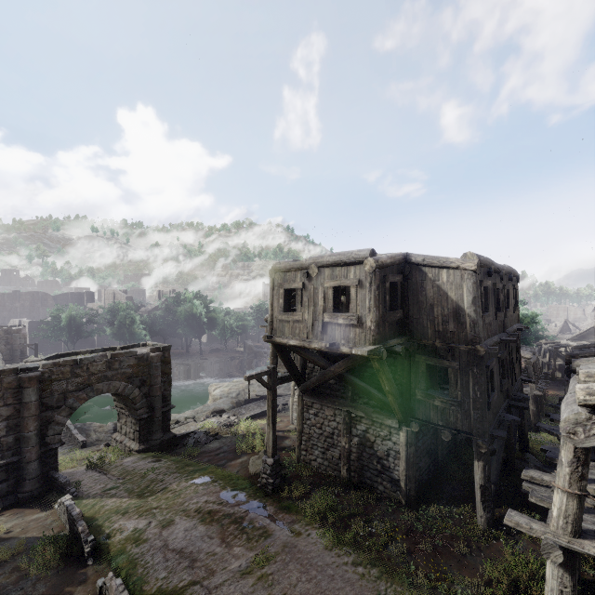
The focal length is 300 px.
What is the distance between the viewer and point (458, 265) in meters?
9.59

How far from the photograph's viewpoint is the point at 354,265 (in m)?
9.62

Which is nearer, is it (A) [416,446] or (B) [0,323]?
(A) [416,446]

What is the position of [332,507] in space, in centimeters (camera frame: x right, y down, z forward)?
(119, 715, 1015)

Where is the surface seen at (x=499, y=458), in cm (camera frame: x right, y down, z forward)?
(717, 572, 1055)

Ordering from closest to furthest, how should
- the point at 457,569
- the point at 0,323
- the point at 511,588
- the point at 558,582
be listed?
the point at 558,582 < the point at 511,588 < the point at 457,569 < the point at 0,323

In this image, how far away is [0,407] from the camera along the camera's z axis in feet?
39.8

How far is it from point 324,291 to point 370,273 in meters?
1.84

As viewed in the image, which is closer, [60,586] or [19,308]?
[60,586]

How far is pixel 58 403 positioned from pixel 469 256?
18141 mm

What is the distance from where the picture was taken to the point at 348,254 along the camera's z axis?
9766mm

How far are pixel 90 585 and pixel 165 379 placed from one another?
10837mm

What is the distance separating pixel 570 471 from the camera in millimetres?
5422

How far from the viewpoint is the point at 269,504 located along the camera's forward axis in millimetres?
10430

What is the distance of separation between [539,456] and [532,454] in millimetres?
655

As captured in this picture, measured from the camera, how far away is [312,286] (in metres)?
10.7

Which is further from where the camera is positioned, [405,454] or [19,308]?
[19,308]

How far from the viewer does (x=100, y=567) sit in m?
8.34

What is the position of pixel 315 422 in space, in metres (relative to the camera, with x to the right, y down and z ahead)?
(0.80, 5.50, 13.08)

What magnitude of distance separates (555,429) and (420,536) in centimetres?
614

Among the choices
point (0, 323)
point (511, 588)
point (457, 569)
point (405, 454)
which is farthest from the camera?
point (0, 323)

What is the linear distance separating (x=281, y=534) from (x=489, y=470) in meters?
6.54

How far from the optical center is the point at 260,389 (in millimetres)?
30922
